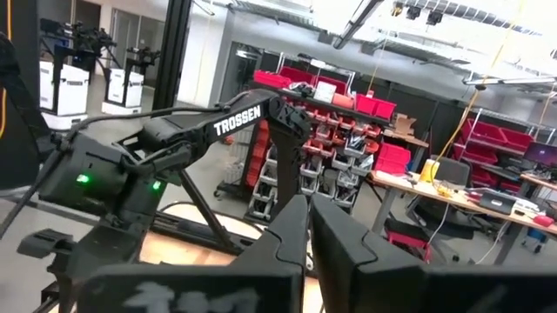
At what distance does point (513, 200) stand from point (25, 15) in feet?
12.123

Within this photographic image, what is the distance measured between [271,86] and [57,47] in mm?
2672

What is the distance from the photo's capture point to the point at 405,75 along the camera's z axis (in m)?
4.736

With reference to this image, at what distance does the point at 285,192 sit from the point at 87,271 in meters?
0.401

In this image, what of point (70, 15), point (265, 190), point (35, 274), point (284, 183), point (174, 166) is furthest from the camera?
point (70, 15)

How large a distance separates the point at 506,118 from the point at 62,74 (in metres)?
6.164

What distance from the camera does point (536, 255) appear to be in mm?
3510

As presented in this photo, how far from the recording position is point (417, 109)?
179.08 inches

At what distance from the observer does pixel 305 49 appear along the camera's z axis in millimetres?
4843

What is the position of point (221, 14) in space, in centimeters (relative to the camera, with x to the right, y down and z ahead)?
(-101.0, -249.7, 485.6)

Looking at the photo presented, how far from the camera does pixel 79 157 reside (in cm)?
29.7

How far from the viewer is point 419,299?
1.44 inches

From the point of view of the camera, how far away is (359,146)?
7.107ft

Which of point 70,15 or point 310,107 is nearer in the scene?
point 310,107

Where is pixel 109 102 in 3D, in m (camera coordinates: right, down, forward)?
(-2.736, -0.899, 4.481)

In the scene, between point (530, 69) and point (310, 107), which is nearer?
point (310, 107)

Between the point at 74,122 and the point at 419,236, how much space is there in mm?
4132

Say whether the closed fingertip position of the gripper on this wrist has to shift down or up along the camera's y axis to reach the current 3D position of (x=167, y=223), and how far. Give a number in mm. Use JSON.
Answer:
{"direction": "down", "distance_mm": 151}

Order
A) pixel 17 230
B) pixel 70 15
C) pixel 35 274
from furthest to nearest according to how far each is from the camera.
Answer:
pixel 70 15
pixel 17 230
pixel 35 274

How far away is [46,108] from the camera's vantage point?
3.325 metres

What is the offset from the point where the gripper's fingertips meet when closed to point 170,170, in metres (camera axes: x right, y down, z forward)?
(-0.155, -0.002, 0.260)

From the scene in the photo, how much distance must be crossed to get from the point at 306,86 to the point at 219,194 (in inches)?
54.03

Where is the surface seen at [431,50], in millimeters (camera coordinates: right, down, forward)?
(2445, -1733, 4506)

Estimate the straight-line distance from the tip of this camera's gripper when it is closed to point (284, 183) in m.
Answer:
0.514

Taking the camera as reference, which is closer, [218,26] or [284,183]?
[284,183]

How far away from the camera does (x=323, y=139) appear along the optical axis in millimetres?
2226

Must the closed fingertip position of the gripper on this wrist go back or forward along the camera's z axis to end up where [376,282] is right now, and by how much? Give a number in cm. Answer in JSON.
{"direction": "back", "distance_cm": 6.0}
